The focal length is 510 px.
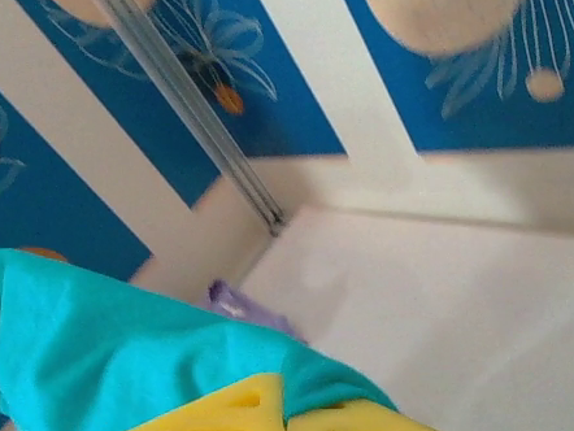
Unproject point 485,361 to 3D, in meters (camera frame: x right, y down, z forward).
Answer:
(0.224, 0.165, 0.577)

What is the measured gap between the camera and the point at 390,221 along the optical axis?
0.84 m

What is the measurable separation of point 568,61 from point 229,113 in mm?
549

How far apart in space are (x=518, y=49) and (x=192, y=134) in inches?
22.83

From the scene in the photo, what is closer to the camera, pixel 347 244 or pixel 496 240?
pixel 496 240

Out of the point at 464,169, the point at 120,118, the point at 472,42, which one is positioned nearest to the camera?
the point at 472,42

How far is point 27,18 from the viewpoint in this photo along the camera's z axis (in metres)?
0.73

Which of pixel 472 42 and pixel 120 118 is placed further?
pixel 120 118

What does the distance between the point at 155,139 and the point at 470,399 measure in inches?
24.86

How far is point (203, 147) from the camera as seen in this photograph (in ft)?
3.10

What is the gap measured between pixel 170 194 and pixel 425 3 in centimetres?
54.5

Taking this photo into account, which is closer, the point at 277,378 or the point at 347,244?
the point at 277,378

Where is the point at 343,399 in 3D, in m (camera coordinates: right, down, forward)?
(0.009, 0.028, 0.079)

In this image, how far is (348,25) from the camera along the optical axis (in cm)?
61.2

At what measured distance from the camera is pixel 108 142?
823 mm

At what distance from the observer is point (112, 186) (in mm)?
832

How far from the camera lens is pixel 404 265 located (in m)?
0.75

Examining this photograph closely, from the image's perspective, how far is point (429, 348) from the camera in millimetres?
626

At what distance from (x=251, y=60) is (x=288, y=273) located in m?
0.35

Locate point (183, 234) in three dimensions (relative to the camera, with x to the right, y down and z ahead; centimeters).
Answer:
(-18.8, 3.4, 93.0)

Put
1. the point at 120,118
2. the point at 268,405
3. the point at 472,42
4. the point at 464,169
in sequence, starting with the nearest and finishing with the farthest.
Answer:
the point at 268,405 < the point at 472,42 < the point at 464,169 < the point at 120,118

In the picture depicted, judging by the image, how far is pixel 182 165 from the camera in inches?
36.31

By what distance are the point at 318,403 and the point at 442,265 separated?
2.187ft
